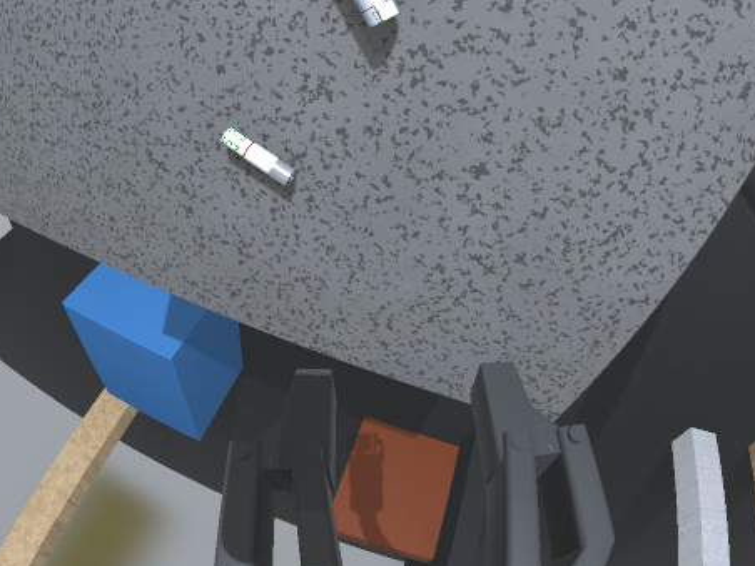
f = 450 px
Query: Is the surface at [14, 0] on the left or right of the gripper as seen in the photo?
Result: Left.
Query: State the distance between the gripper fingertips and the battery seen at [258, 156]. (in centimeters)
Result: 15.8 cm.
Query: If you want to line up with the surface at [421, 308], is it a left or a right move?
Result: Right.
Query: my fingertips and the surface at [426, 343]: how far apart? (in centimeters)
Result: 18.0 cm.
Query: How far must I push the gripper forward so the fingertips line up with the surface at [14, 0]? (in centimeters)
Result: 22.3 cm.
